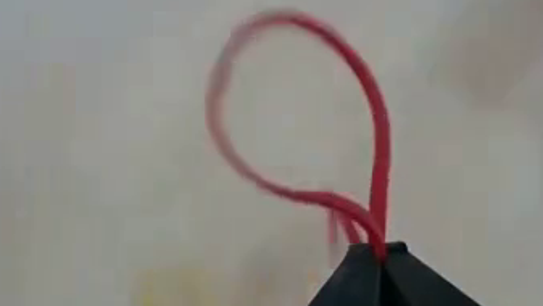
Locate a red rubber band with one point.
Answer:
(306, 124)

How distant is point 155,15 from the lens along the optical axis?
0.234m

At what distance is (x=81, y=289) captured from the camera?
0.216m

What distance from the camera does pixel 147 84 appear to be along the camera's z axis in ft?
0.754

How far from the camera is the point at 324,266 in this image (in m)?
0.226

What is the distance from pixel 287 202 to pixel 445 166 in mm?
76

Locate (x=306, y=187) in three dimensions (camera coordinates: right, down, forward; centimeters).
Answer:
(1.6, 1.5, 23.0)

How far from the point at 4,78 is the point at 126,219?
7.7 cm

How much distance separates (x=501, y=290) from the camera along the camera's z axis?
231mm

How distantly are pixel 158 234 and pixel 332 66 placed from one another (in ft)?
0.348

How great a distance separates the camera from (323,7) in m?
0.241

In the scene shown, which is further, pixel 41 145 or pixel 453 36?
pixel 453 36

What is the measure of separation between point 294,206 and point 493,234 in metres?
0.095

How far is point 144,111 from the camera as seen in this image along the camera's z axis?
22.8 cm

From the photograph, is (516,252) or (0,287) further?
(516,252)

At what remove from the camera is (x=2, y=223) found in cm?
21.7

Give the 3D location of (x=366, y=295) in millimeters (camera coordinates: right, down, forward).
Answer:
(15, 22, 78)
